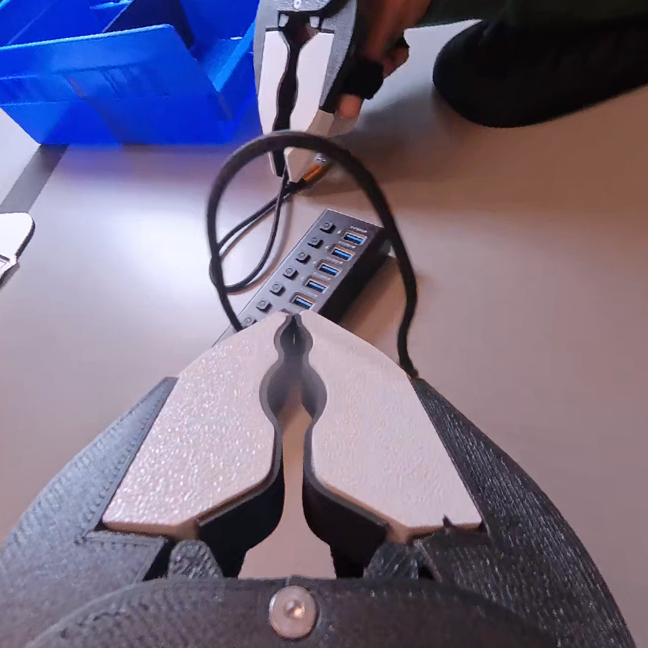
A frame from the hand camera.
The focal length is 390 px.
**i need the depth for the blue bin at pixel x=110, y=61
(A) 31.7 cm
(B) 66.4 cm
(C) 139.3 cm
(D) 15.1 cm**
(A) 31.7 cm

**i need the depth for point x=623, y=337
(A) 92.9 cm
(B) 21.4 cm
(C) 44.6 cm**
(B) 21.4 cm

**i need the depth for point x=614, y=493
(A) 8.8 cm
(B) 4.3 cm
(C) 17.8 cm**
(C) 17.8 cm

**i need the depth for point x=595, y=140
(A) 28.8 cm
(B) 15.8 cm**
(A) 28.8 cm

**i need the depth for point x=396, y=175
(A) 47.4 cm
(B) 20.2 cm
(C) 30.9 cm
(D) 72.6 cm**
(C) 30.9 cm

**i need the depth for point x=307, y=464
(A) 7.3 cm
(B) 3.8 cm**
(A) 7.3 cm

